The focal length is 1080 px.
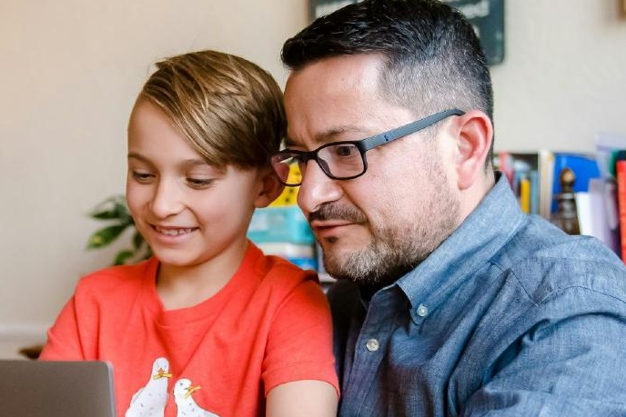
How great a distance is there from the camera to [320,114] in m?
1.17

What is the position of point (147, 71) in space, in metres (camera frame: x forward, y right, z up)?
(2.53, -0.39, 0.32)

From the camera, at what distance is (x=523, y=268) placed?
1.09 metres

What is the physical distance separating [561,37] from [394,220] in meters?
0.99

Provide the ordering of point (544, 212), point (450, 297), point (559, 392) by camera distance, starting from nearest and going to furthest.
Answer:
1. point (559, 392)
2. point (450, 297)
3. point (544, 212)

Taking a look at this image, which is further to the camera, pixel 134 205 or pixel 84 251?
pixel 84 251

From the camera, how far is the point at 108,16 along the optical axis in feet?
8.61

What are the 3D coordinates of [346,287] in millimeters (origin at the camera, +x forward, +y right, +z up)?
(1406, 42, -103)

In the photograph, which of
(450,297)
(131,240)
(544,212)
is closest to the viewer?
(450,297)

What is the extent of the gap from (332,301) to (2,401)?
707 millimetres

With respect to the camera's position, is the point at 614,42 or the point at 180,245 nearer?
the point at 180,245

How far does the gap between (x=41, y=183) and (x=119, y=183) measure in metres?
0.26

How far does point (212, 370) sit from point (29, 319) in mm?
1608

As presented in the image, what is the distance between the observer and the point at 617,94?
198cm

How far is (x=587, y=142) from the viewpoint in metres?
2.00

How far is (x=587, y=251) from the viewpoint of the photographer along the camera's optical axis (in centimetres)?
112

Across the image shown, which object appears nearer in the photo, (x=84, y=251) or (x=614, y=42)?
(x=614, y=42)

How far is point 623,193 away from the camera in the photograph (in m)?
1.63

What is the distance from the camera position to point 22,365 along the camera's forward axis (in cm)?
72

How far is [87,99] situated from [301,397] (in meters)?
1.68

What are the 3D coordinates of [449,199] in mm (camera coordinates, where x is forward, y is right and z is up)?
(1205, 148, 9)

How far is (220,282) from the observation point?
1.29 meters

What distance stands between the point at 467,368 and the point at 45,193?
1.83m
